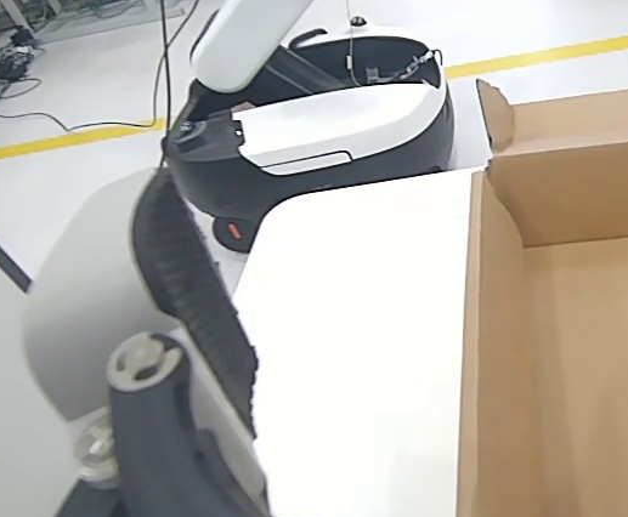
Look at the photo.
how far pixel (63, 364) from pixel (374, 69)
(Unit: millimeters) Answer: Approx. 1633 mm
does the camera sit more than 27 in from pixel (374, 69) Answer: Yes
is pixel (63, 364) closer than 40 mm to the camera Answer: No
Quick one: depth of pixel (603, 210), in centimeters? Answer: Approx. 33.5 cm
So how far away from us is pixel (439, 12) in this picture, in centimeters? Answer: Approx. 235.9 cm
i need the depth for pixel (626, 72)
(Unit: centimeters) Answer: Approx. 166.3 cm
